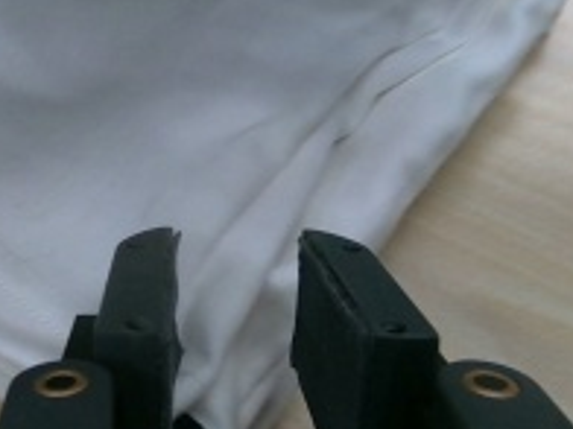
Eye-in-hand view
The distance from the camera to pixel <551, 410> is 7.1 cm.
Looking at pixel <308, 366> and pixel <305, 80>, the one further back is pixel <305, 80>.
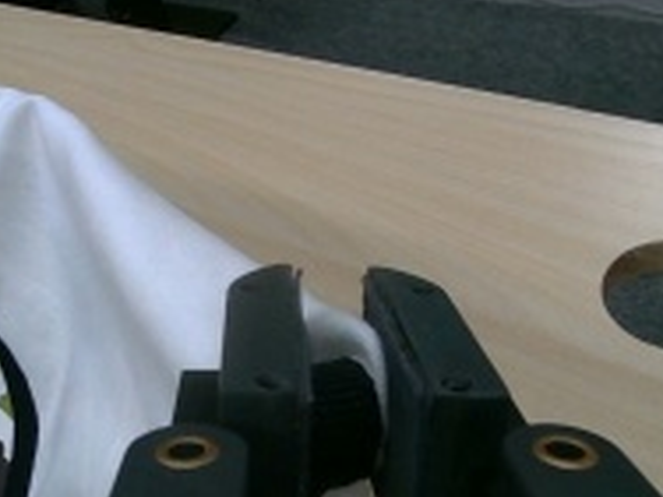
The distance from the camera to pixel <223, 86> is 42.6 cm.
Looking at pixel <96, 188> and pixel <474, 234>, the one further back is pixel <474, 234>.
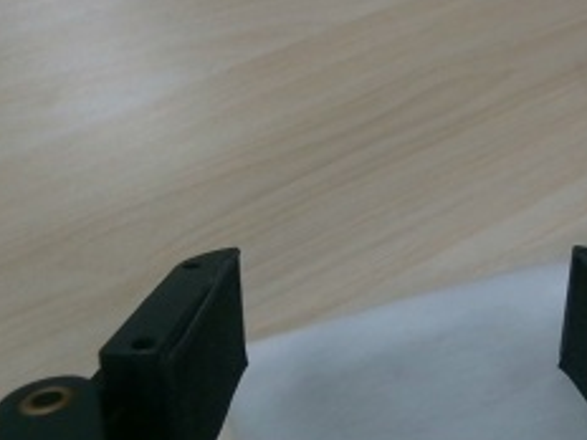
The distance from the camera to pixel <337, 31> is 21.1 cm.
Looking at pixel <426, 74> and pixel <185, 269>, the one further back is pixel <426, 74>.
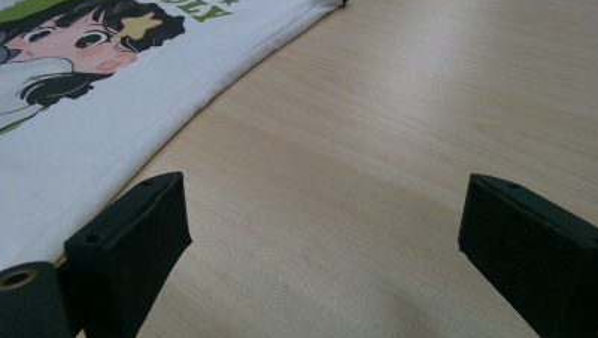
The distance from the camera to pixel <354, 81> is 20.9 cm.
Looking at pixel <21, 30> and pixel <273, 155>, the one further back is pixel <21, 30>.
